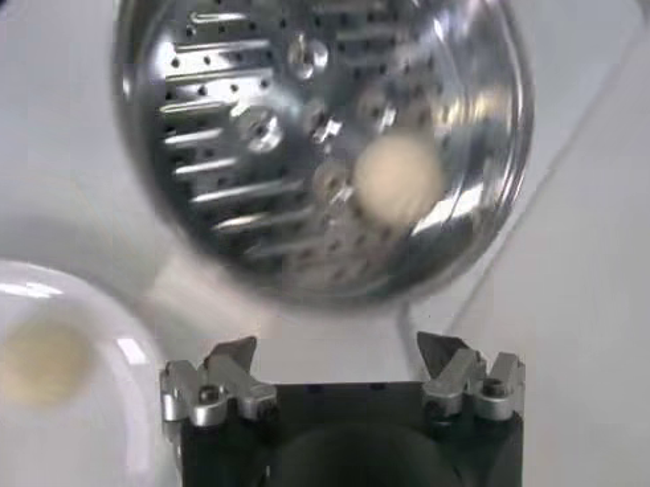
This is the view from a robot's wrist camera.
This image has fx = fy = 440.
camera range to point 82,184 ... 17.2 in
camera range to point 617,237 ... 24.9 in
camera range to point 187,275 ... 11.0 in
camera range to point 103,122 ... 17.5 in
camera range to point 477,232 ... 12.7 in
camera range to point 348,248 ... 14.0 in
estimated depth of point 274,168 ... 13.5 in
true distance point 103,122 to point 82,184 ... 2.6 in
